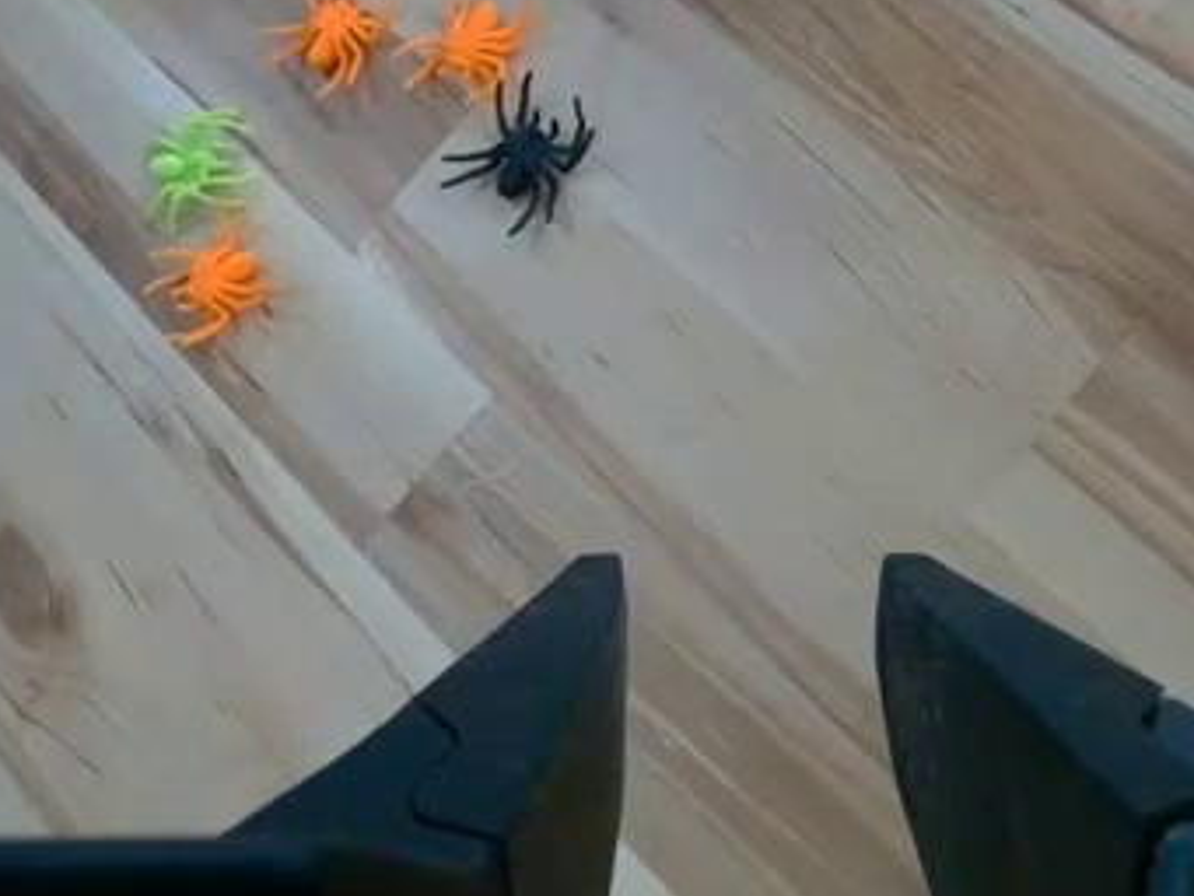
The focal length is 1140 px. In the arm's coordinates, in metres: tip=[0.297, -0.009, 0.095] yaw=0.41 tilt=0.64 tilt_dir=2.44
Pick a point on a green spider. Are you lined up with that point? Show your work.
Green spider: pixel (197, 173)
Spot straight below the gripper: (898, 625)
Gap right in the picture ≈ -0.159 m
Gap up in the picture ≈ 0.105 m
Picture right, in the arm's axes = (cos(yaw), sin(yaw)) = (cos(0.41), sin(0.41)) = (0.917, 0.399)
Picture up, in the arm's axes = (-sin(yaw), cos(yaw)) = (-0.399, 0.917)
Move = gap right × picture right + gap up × picture up = -0.159 × (0.917, 0.399) + 0.105 × (-0.399, 0.917) = (-0.188, 0.033) m
Target = tip + move = (0.297, -0.009) + (-0.188, 0.033) = (0.109, 0.024) m
Distance to move = √((-0.188)² + 0.033²) = 0.191 m
Lined up (within 0.02 m)? 0.191 ≥ 0.02, so no
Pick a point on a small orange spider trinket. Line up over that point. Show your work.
Small orange spider trinket: pixel (477, 43)
Spot straight below the gripper: (898, 625)
Gap right in the picture ≈ -0.087 m
Gap up in the picture ≈ 0.127 m
Picture right, in the arm's axes = (cos(yaw), sin(yaw)) = (cos(0.41), sin(0.41)) = (0.917, 0.399)
Picture up, in the arm's axes = (-sin(yaw), cos(yaw)) = (-0.399, 0.917)
Move = gap right × picture right + gap up × picture up = -0.087 × (0.917, 0.399) + 0.127 × (-0.399, 0.917) = (-0.130, 0.082) m
Target = tip + move = (0.297, -0.009) + (-0.130, 0.082) = (0.167, 0.073) m
Distance to move = √((-0.130)² + 0.082²) = 0.154 m
Lined up before the move (within 0.02 m)? 0.154 ≥ 0.02, so no
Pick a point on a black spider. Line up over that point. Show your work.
Black spider: pixel (533, 159)
Spot straight below the gripper: (898, 625)
Gap right in the picture ≈ -0.073 m
Gap up in the picture ≈ 0.098 m
Picture right, in the arm's axes = (cos(yaw), sin(yaw)) = (cos(0.41), sin(0.41)) = (0.917, 0.399)
Picture up, in the arm's axes = (-sin(yaw), cos(yaw)) = (-0.399, 0.917)
Move = gap right × picture right + gap up × picture up = -0.073 × (0.917, 0.399) + 0.098 × (-0.399, 0.917) = (-0.106, 0.061) m
Target = tip + move = (0.297, -0.009) + (-0.106, 0.061) = (0.191, 0.052) m
Distance to move = √((-0.106)² + 0.061²) = 0.122 m
Lined up before the move (within 0.02 m)? 0.122 ≥ 0.02, so no
